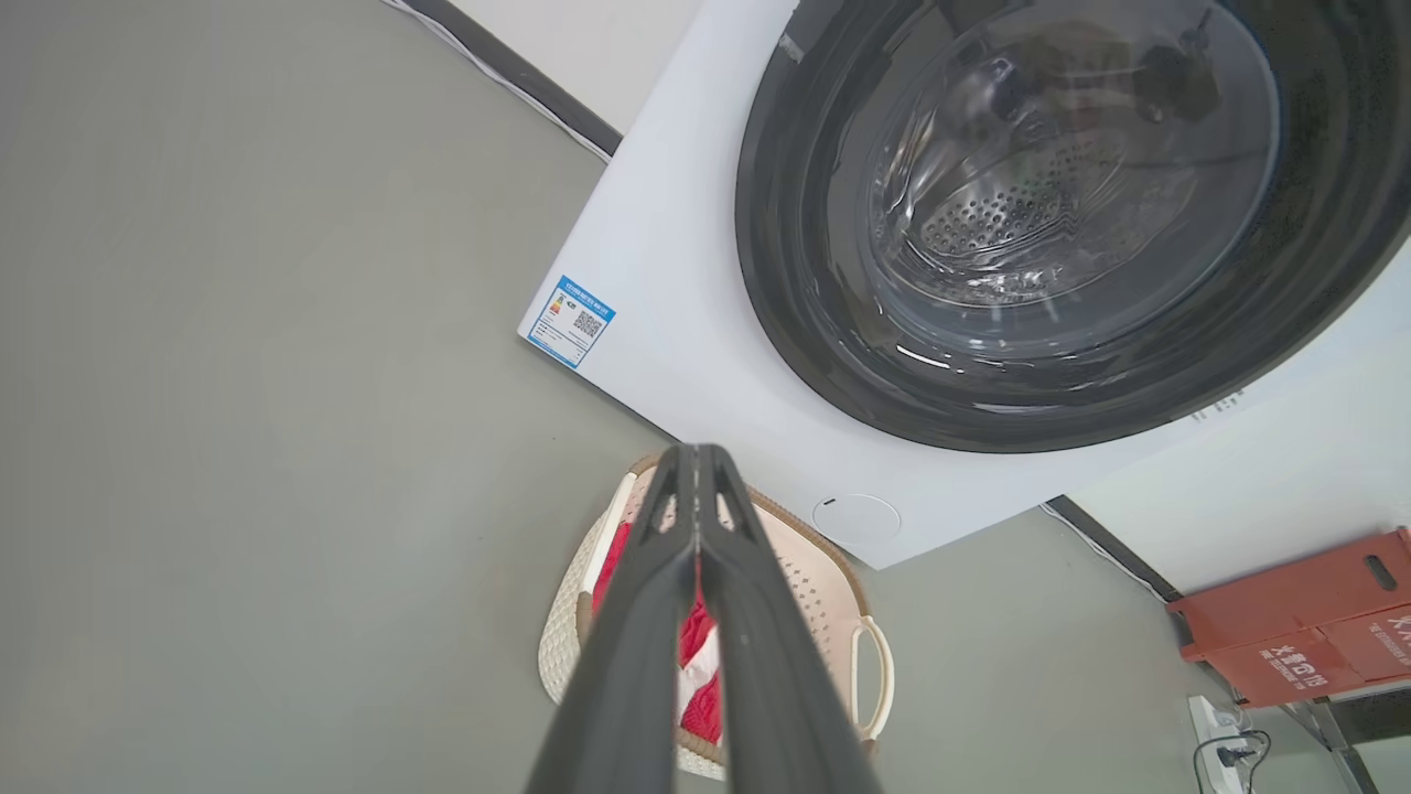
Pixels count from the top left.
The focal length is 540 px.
will need to grip the blue-edged paper label, how wide is it

roughly 7.2 cm

Farther one, the power strip or the blue-edged paper label?

the power strip

If you stretched a string from the blue-edged paper label seen at [575, 315] straight to the power strip seen at [1217, 723], how long would it be?

roughly 161.5 cm

